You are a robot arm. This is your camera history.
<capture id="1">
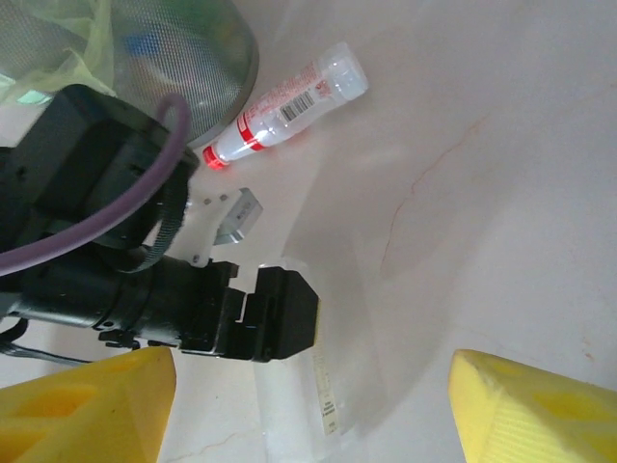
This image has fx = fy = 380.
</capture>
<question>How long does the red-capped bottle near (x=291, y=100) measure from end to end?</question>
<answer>Roughly 20.6cm at its longest.</answer>
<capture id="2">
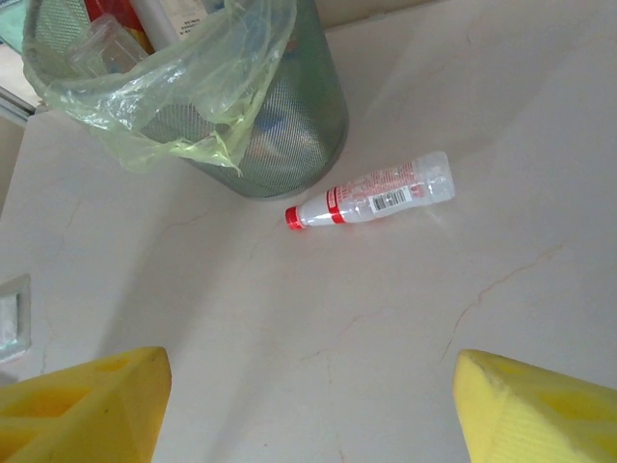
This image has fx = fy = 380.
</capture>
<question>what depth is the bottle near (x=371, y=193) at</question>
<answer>42.6cm, roughly.</answer>
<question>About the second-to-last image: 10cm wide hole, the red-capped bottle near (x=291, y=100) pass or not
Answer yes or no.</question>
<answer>Yes</answer>
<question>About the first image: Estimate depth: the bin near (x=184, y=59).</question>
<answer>The depth is 38.0cm.</answer>
